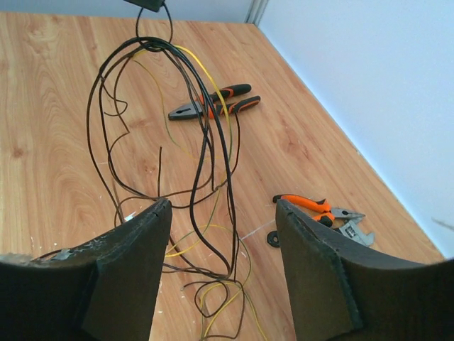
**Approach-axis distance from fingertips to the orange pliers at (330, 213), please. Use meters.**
0.147 m

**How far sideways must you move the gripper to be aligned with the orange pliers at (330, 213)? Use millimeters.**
173 mm right

